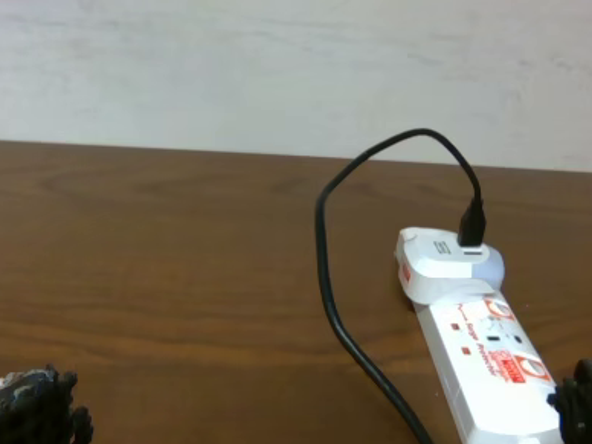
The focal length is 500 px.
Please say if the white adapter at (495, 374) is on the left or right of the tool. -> Right
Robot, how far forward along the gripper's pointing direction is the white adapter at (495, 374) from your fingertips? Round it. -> Approximately 16 centimeters
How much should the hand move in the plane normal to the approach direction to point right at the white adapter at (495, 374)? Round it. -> Right by 11 centimeters, down by 13 centimeters
